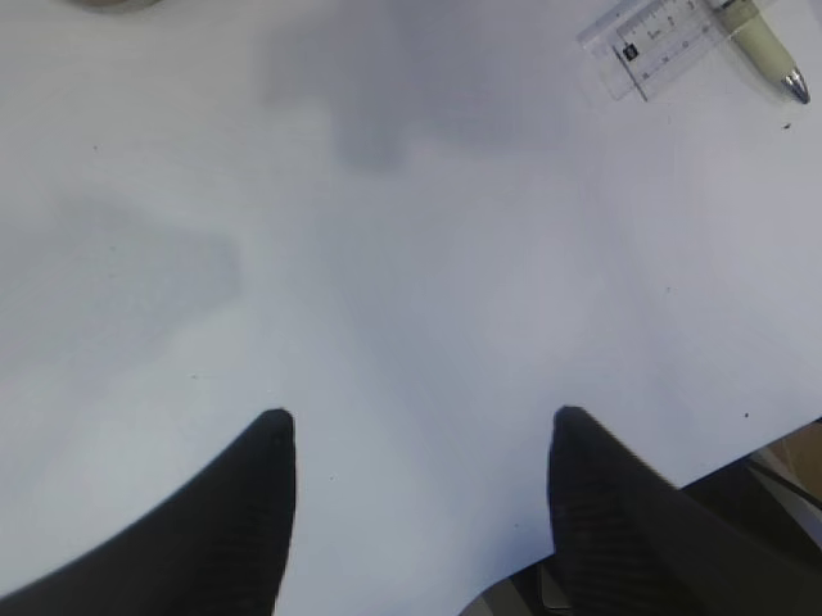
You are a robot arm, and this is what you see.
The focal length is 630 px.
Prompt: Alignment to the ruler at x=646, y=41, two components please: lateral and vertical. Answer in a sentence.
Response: Lining the jaws up with the ruler at x=646, y=41 requires a translation of 9.0 centimeters right and 7.3 centimeters up.

